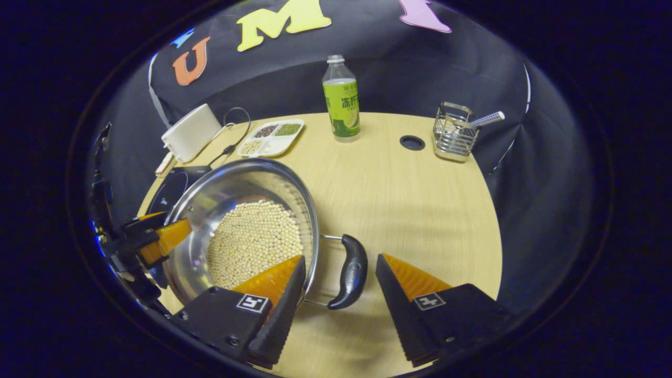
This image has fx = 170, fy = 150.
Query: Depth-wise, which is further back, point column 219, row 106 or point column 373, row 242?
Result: point column 219, row 106
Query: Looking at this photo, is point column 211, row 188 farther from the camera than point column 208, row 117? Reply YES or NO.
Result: NO
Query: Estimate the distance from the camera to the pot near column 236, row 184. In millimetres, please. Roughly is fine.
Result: about 247 millimeters
